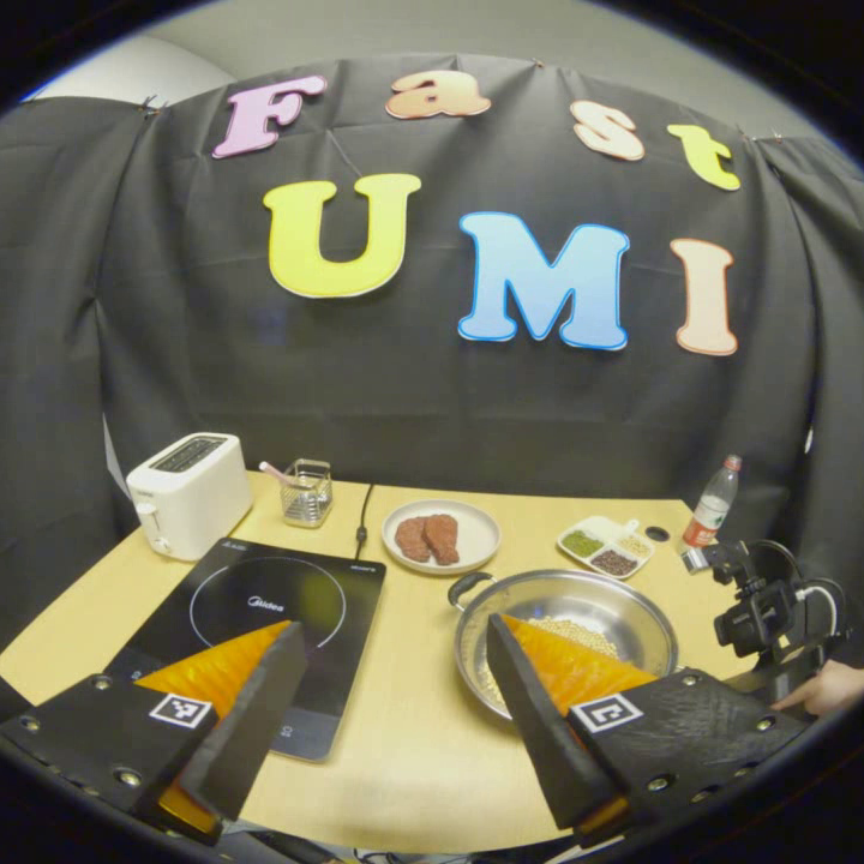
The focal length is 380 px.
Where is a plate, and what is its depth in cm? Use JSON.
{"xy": [478, 526], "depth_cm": 71.2}
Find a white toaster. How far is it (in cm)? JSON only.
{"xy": [190, 487], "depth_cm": 54.6}
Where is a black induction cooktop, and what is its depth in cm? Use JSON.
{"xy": [253, 583], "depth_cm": 49.3}
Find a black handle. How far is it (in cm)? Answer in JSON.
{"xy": [467, 583], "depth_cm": 47.5}
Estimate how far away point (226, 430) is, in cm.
91.3
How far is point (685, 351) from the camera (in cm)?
69.1
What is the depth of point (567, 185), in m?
0.591
